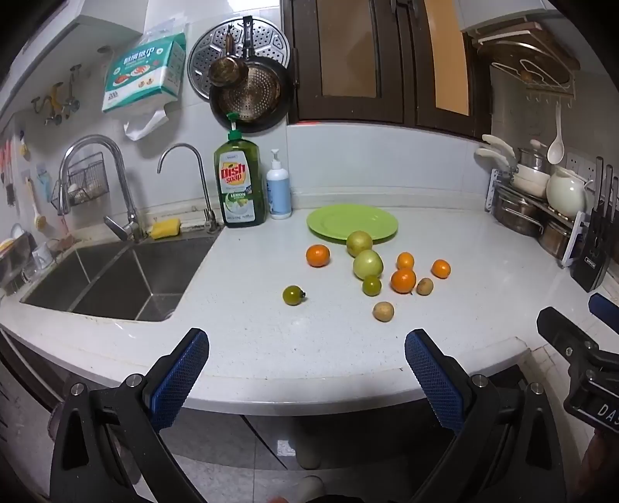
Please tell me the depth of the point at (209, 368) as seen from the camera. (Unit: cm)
24.9 cm
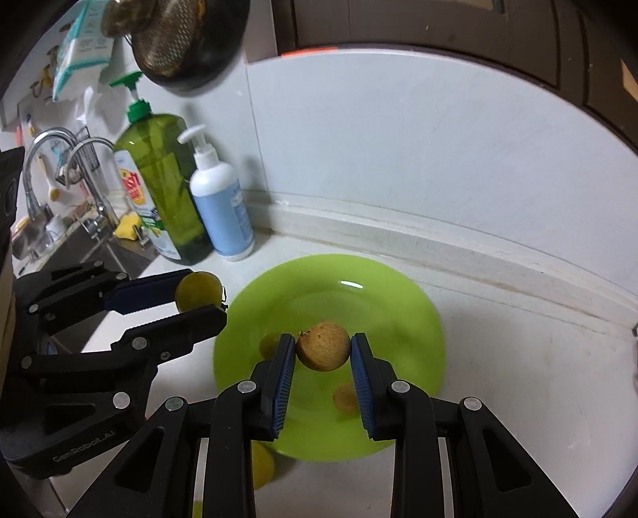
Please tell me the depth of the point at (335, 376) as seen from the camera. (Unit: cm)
20.9 cm
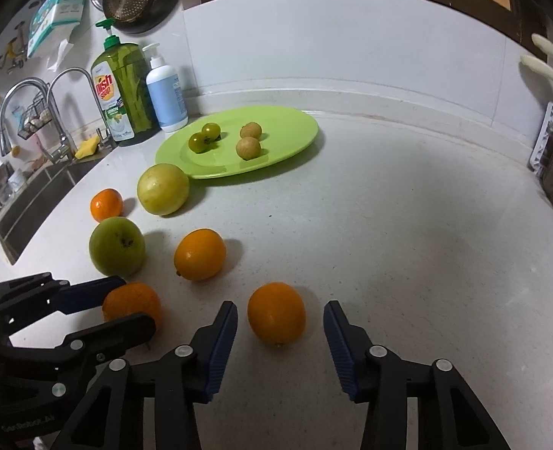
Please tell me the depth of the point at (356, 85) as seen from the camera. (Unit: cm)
33.6 cm
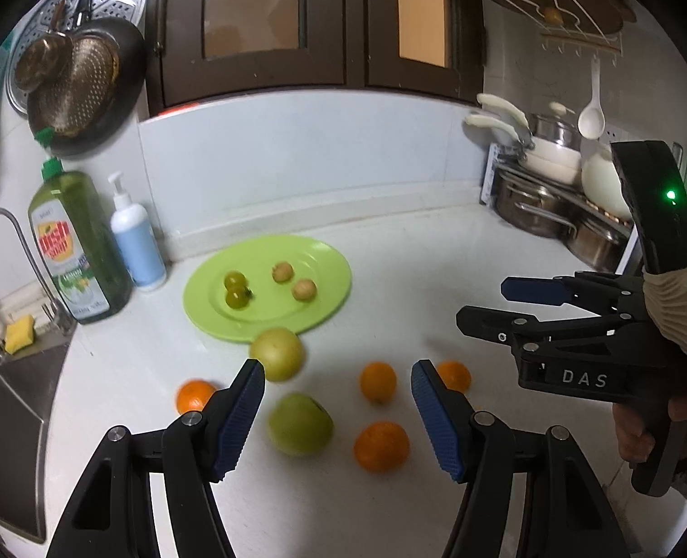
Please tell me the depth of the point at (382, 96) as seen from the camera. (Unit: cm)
42.8 cm
